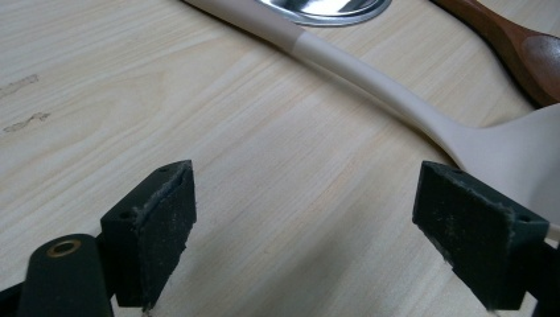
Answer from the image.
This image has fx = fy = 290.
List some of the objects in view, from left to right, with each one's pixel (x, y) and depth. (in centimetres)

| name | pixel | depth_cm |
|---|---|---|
| beige ladle | [519, 159] | 15.9 |
| brown wooden spoon | [531, 58] | 19.0 |

